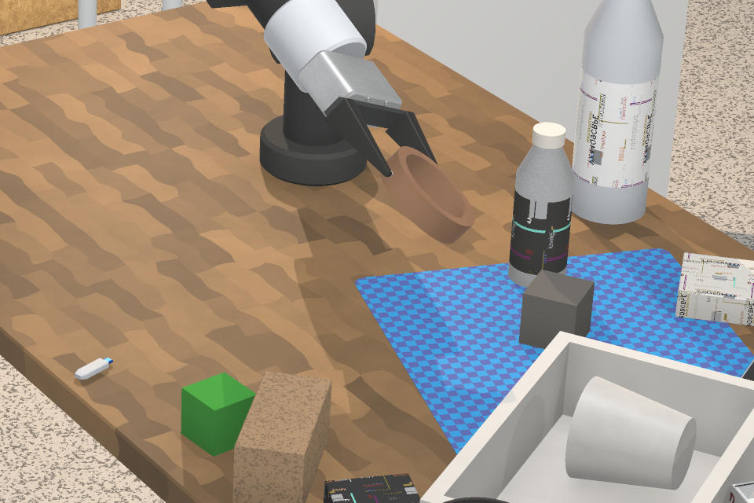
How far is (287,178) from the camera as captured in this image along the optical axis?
2785 mm

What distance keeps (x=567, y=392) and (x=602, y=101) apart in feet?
1.288

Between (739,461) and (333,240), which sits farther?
(333,240)

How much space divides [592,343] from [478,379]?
0.132 metres

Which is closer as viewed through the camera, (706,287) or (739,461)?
(739,461)

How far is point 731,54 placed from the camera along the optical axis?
473.4 centimetres

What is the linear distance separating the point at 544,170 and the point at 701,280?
18.0 cm

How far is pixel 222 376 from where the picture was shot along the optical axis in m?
2.361

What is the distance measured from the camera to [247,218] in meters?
2.717

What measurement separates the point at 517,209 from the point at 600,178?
6.22 inches

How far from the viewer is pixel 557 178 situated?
2571 millimetres

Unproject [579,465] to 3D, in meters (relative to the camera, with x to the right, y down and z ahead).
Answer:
(0.165, 0.174, 2.284)

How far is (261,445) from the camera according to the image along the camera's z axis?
2.246m

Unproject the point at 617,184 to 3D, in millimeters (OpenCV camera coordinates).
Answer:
(234, -65, 2725)

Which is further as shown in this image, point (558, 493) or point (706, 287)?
point (706, 287)

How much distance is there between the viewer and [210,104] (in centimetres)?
294.5

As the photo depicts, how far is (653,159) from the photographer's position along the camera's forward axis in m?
3.974
